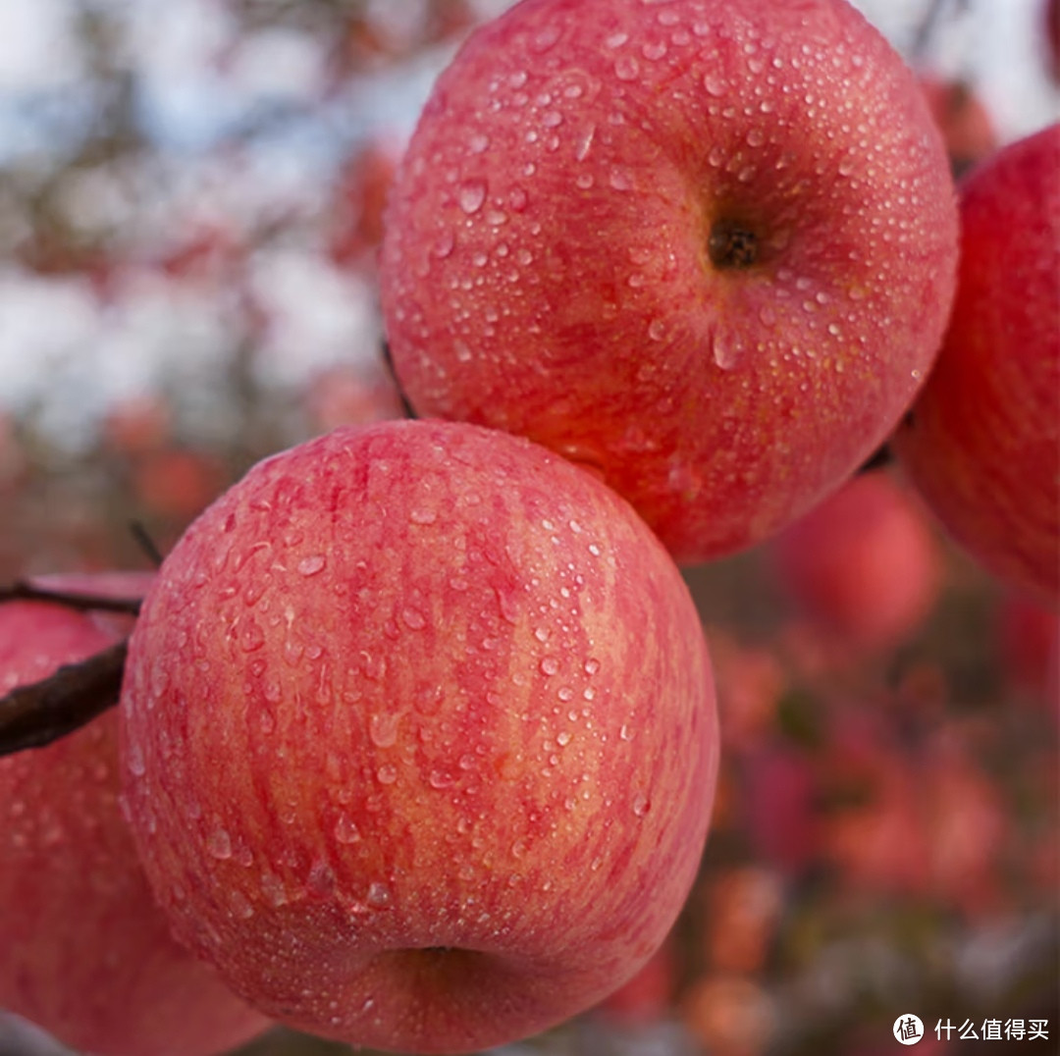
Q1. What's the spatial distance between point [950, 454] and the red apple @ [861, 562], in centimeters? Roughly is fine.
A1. 47

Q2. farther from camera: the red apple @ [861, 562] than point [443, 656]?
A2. yep

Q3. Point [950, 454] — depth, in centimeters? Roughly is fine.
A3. 42

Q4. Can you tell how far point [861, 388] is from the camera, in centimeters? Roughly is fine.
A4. 36

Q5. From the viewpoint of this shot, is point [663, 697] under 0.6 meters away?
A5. yep

